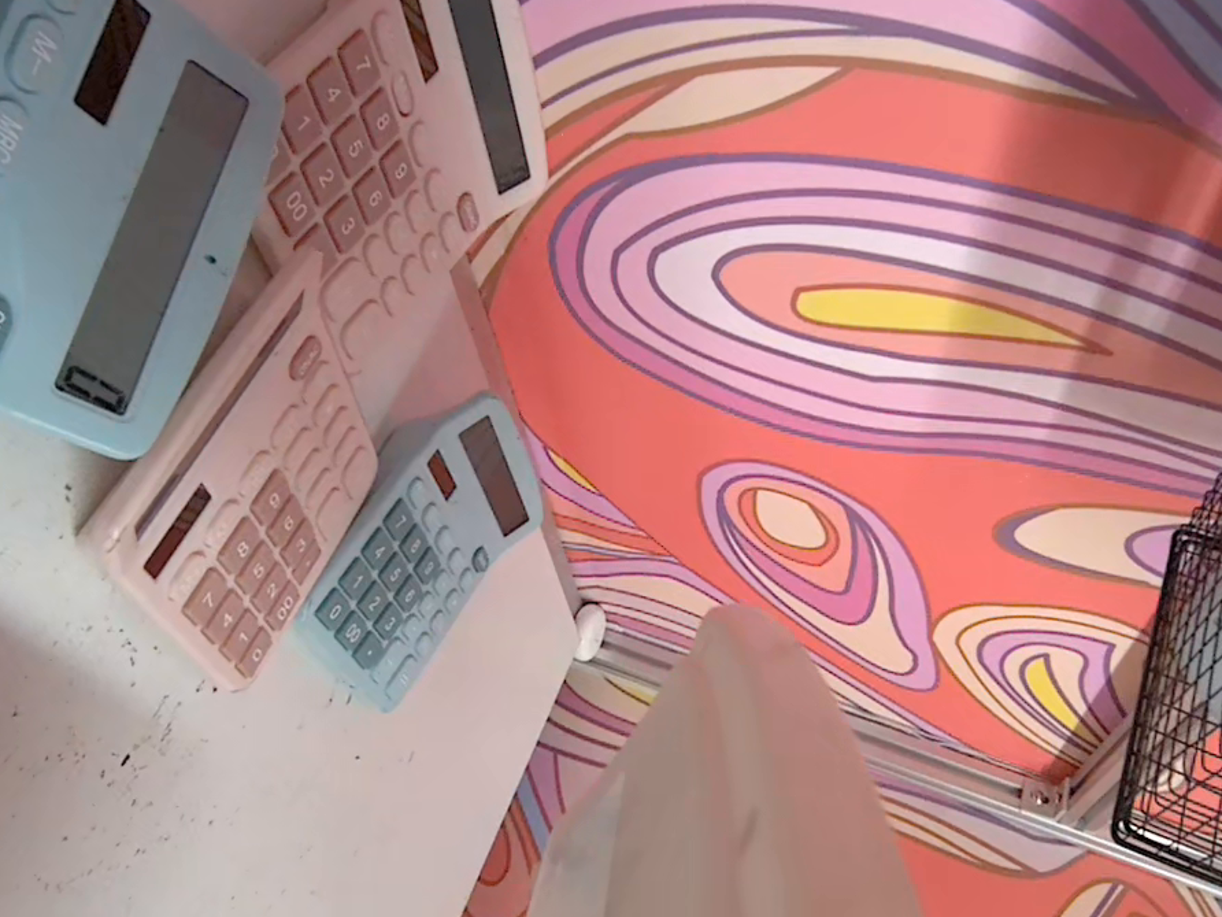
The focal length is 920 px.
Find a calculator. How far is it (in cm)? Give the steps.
Position in the image: (454, 500)
Endpoints: (323, 660), (513, 419)
Size in pixels = √((513 − 323)² + (660 − 419)²) = 307 px
Real size ≈ 14.8 cm
Distance = focal length × real size / size in pixels = 920 × 14.8 / 307 = 44.4 cm
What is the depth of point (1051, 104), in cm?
34.2
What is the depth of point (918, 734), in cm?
80.9
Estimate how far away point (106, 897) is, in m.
0.357
